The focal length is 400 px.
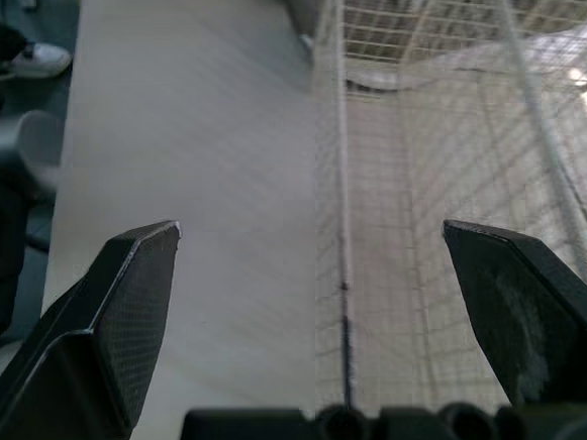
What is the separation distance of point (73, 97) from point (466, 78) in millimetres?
302

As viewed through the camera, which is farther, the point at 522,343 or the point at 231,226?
the point at 231,226

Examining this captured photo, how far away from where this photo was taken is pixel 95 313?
0.060 m

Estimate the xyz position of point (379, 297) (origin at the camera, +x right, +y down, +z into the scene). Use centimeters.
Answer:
(5.5, 4.9, 25.3)

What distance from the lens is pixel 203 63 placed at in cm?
30.4

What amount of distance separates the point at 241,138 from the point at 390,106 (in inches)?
4.88

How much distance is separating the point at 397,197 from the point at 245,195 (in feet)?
0.359

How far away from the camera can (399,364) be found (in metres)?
0.238

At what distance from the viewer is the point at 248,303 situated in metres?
0.241

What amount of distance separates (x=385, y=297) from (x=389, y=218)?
0.184 ft

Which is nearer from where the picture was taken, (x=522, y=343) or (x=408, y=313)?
(x=522, y=343)

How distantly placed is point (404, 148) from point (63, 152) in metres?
0.248

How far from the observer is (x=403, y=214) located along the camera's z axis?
10.97 inches

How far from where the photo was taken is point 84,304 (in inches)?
2.43

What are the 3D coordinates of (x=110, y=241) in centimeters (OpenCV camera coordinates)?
(-3.6, 0.4, 7.6)

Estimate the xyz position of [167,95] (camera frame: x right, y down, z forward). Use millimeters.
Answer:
(-95, -94, 289)

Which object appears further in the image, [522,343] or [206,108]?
[206,108]

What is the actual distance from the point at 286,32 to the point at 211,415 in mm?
334

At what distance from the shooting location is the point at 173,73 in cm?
29.7

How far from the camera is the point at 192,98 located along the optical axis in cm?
29.1

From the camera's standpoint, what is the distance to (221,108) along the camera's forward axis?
29.1 centimetres
